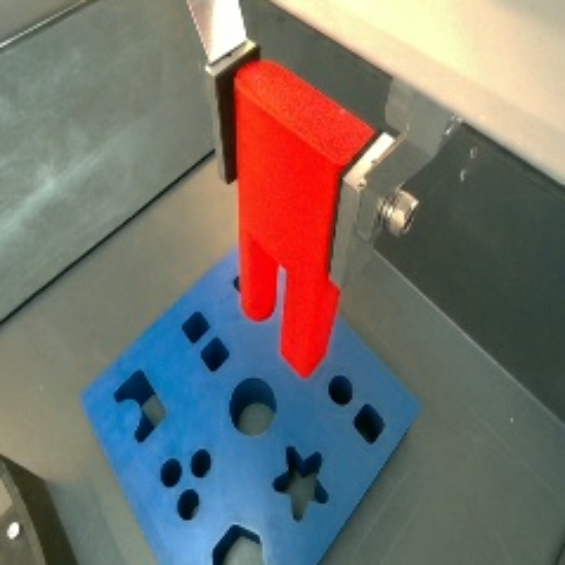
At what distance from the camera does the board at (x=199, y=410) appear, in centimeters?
34.0 centimeters
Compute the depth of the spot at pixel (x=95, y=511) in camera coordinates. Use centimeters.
34.8 centimeters
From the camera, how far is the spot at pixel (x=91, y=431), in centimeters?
38.2 centimeters
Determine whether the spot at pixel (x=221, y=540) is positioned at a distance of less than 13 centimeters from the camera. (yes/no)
no
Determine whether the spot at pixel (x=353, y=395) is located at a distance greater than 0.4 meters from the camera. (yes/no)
no
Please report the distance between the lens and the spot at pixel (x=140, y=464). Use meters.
0.319 meters
